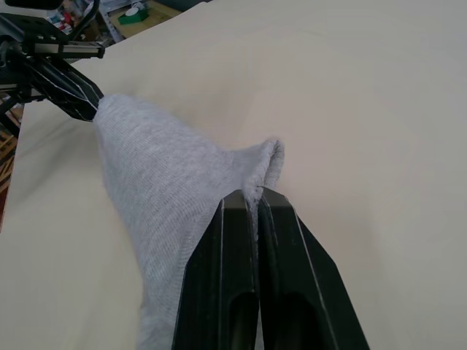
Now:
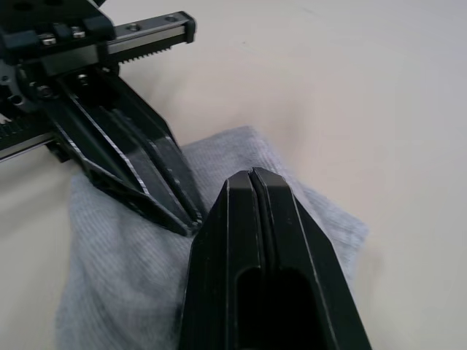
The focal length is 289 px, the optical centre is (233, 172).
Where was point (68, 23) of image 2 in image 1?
moved
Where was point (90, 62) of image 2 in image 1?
moved
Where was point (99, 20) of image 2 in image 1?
moved
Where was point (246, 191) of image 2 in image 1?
on the gripper
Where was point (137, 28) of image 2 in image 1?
moved
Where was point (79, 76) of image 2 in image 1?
moved
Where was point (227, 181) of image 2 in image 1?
on the gripper
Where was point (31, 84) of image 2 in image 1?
moved
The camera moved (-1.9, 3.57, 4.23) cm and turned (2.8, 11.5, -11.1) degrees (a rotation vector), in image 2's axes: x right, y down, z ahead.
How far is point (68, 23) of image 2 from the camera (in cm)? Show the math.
Match in image 1: it moved, so can't triangulate
Depth by eye ≈ 11.1 cm
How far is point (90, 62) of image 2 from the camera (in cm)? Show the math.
Match in image 1: it moved, so can't triangulate
Depth by eye ≈ 12.0 cm
